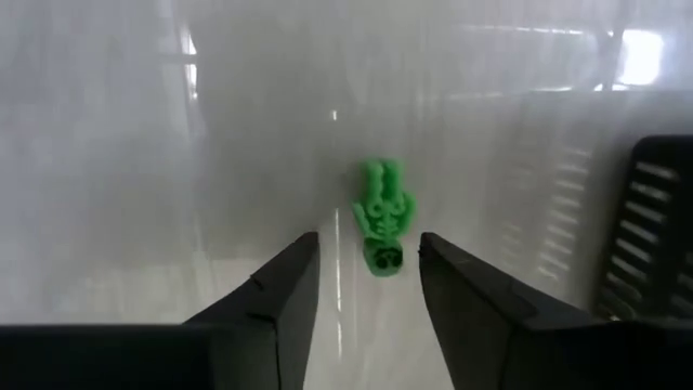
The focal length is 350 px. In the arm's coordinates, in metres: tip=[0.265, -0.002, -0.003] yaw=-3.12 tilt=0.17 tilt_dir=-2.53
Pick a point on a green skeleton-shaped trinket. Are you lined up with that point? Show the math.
Green skeleton-shaped trinket: pixel (381, 225)
Spot straight below the gripper: (378, 253)
Offset right in the picture ~ -0.001 m
Offset up in the picture ~ 0.011 m
Picture right, in the arm's axes = (cos(yaw), sin(yaw)) = (cos(-3.12), sin(-3.12)) = (-1.000, -0.022)
Picture up, in the arm's axes = (-sin(yaw), cos(yaw)) = (0.022, -1.000)
Move = offset right * picture right + offset up * picture up = -0.001 * (-1.000, -0.022) + 0.011 * (0.022, -1.000) = (0.001, -0.011) m
Goal = tip + move = (0.265, -0.002) + (0.001, -0.011) = (0.266, -0.013) m
Length of the move = sqrt(0.001**2 + (-0.011)**2) = 0.011 m
Lined up (within 0.02 m)? 0.011 < 0.02, so yes
